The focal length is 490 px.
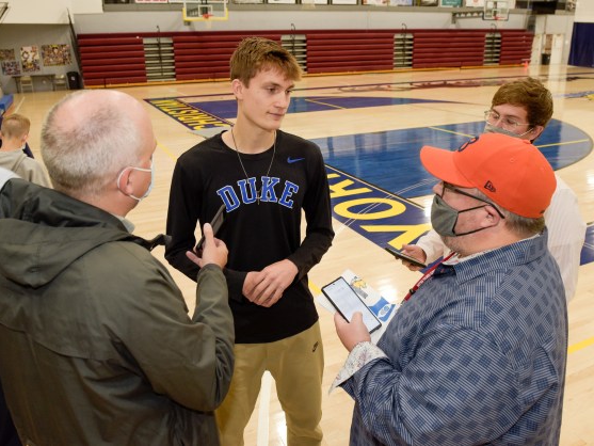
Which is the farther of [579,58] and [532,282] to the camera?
[579,58]

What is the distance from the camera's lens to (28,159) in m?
4.18

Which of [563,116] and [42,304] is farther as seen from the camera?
[563,116]

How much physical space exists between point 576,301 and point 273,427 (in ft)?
10.2

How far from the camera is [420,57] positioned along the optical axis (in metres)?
25.3

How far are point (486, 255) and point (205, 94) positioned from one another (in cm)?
1765

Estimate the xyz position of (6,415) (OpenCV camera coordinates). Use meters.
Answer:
(-1.57, 1.04, 2.66)

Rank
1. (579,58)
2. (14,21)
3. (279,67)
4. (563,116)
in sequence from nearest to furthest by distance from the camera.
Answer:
(279,67) < (563,116) < (14,21) < (579,58)

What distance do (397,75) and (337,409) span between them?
22.6 m

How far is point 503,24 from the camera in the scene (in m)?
27.6

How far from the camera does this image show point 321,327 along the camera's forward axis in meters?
4.21

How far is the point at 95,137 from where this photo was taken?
1.38m

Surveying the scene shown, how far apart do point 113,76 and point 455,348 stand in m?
21.3

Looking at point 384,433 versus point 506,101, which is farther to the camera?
point 506,101

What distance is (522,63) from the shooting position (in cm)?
2779

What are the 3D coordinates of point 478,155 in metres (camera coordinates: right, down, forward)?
(0.57, -0.21, 1.56)

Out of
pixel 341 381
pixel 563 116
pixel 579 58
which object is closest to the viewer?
pixel 341 381

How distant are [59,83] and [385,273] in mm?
19156

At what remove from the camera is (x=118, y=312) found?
4.16 feet

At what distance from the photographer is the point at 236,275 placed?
2297 mm

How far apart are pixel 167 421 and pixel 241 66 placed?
169 cm

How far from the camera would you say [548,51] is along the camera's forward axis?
28.8m

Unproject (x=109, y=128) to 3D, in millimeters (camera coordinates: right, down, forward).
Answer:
(-534, -268, 1399)
